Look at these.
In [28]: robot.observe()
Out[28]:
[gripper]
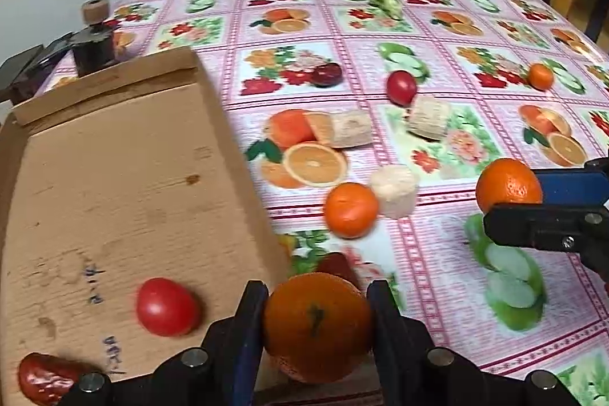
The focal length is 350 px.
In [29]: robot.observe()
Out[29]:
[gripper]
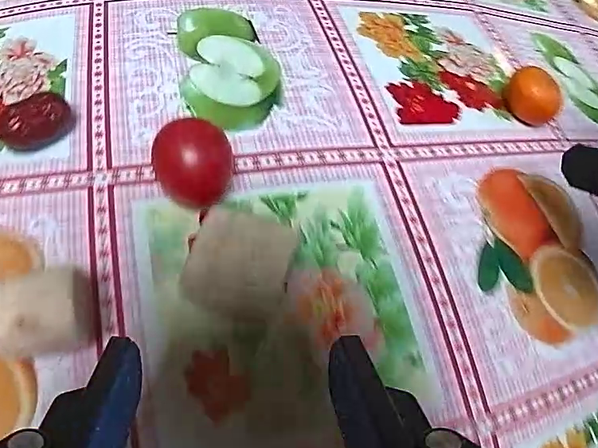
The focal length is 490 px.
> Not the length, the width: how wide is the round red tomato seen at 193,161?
2.9 cm
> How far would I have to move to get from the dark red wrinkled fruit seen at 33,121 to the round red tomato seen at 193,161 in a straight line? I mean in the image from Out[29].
6.8 cm
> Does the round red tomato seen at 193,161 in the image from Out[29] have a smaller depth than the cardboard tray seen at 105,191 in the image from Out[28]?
Yes
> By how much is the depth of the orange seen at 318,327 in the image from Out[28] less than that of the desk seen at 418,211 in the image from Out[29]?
10.2 cm
